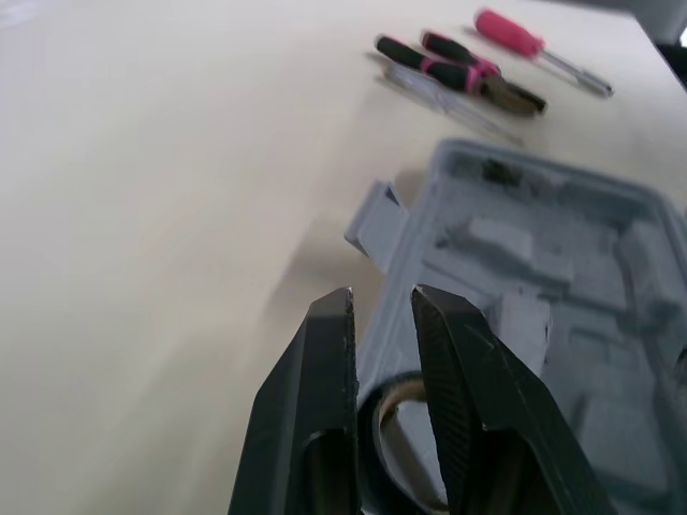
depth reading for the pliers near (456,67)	32.7 centimetres.
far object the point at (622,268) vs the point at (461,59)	The point at (461,59).
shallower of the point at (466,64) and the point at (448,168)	The point at (448,168).
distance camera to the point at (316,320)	7.9 centimetres.
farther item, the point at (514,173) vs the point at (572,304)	The point at (514,173).
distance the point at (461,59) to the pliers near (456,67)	2.4 centimetres.
